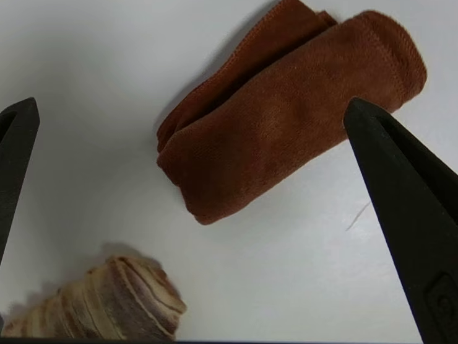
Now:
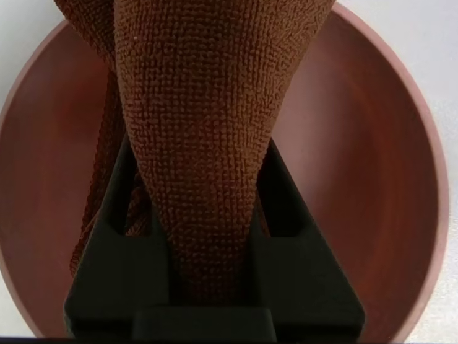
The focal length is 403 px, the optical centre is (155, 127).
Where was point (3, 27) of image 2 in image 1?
out of view
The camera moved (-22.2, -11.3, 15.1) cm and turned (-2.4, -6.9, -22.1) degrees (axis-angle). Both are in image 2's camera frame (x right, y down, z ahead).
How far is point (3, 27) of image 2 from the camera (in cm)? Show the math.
Same point in image 1: out of view, so can't triangulate
Depth by eye ≈ 24.9 cm
